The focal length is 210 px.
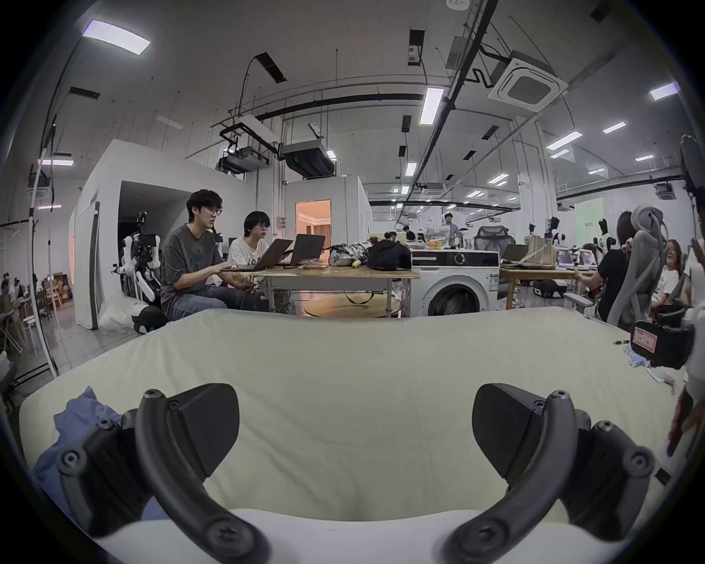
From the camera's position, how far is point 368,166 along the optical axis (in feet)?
24.152

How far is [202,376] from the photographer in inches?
15.04

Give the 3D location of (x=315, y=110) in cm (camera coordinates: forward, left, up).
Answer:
(466.5, 107.7, 498.4)

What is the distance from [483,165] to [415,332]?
28.794 ft

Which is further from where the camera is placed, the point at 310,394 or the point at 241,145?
the point at 241,145

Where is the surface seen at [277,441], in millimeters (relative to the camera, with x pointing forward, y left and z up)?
(244, 115, -242)

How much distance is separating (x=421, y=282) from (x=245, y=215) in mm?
5746

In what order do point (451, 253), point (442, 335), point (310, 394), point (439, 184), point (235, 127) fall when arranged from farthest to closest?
point (439, 184), point (235, 127), point (451, 253), point (442, 335), point (310, 394)

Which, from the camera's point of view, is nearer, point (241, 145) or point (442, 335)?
point (442, 335)

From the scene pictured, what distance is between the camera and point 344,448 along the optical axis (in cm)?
24.2

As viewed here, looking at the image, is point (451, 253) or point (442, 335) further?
point (451, 253)

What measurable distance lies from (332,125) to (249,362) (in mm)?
7236

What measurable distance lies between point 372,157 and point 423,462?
28.721ft

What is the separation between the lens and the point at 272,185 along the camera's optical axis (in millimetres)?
5421

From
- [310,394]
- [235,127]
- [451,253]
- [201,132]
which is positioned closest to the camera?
[310,394]

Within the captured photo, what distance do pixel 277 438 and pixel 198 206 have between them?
1385mm

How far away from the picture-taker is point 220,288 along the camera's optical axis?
1.255 meters

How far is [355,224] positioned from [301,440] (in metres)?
6.160

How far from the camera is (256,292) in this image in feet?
4.398

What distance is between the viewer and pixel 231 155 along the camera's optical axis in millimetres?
4165

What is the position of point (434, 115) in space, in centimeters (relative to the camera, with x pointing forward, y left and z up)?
(293.7, -153.9, 315.9)

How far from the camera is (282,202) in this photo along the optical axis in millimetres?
5957

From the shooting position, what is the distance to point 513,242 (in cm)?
192.4
